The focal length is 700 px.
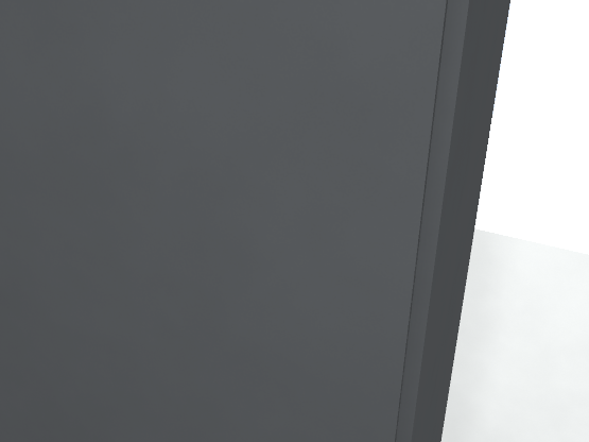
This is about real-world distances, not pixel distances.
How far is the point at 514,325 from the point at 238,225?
1.049 feet

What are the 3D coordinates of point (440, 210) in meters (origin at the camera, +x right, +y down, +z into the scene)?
(0.047, -0.003, 0.225)

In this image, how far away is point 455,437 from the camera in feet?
1.876

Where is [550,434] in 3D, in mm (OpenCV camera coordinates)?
(192, 160, 530)

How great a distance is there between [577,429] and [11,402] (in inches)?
15.51

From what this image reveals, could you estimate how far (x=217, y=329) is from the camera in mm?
276

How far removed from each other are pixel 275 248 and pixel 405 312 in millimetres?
51

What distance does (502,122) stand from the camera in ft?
4.922

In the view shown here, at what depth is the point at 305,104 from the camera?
0.726 feet

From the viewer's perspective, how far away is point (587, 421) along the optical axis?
51.1 cm

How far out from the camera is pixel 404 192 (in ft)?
0.731

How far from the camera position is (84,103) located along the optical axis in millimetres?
250

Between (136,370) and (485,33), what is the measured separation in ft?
0.655

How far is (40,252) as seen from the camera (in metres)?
0.291

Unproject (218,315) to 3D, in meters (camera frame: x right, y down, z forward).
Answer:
(-0.030, 0.037, 0.272)

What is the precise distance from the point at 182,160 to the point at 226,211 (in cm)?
2.4

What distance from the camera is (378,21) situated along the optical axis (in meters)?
0.202
